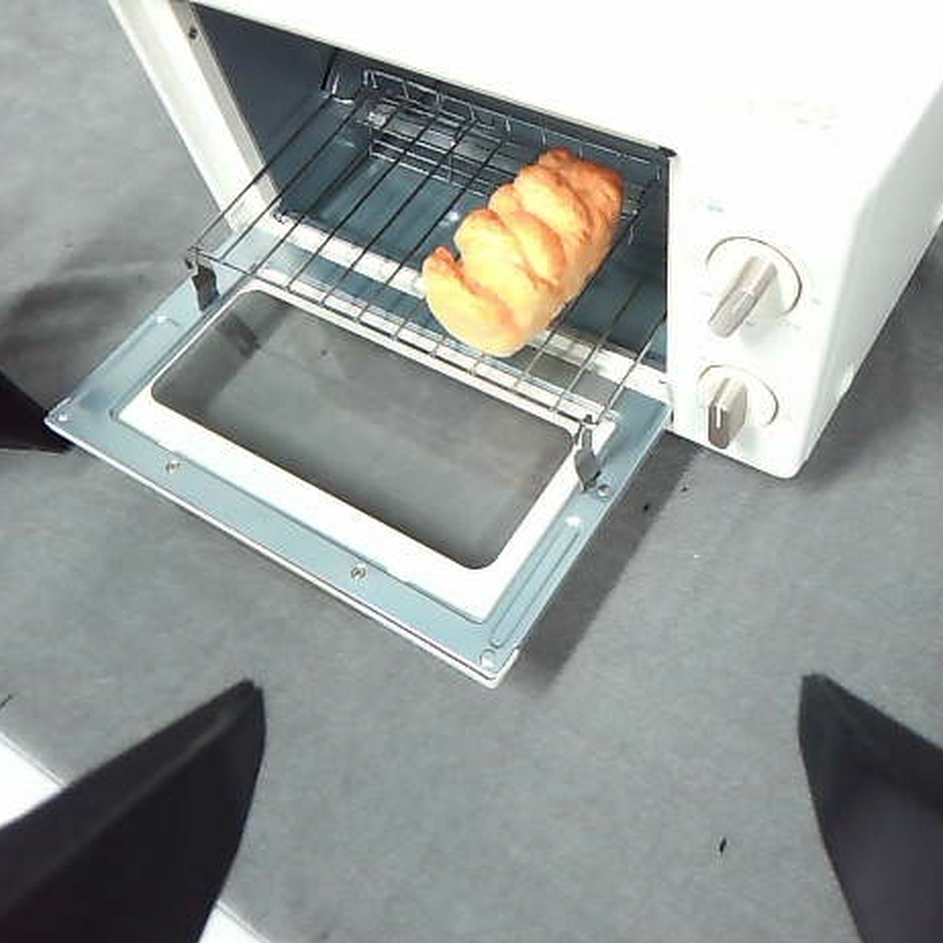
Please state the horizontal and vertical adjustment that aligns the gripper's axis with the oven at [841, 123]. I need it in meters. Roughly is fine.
Right 0.10 meters, up 0.07 meters
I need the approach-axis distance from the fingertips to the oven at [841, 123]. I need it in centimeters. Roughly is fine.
22 centimeters
